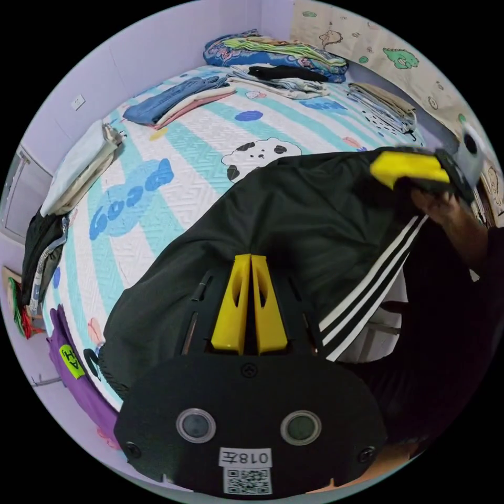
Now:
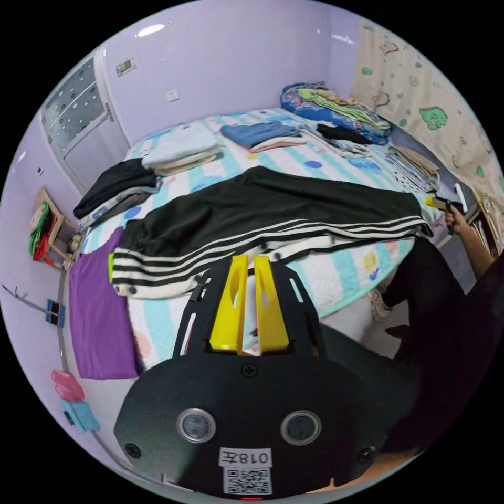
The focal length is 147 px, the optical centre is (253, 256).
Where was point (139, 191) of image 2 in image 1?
[50, 251]
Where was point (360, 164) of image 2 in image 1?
[318, 105]
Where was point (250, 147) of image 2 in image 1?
[154, 122]
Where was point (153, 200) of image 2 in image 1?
[65, 253]
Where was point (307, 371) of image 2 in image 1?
on the gripper
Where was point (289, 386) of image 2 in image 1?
on the gripper
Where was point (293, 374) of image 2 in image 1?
on the gripper
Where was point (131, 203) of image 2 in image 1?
[51, 267]
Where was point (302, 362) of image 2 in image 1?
on the gripper
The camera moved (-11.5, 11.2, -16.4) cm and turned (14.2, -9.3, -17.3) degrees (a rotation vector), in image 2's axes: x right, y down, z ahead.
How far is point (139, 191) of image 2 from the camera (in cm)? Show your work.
Same point in image 1: (50, 251)
Lens distortion: too large to triangulate
Depth by eye ≈ 44.2 cm
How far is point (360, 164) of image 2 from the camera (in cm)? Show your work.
Same point in image 1: (318, 105)
Lens distortion: too large to triangulate
Depth by eye ≈ 58.5 cm
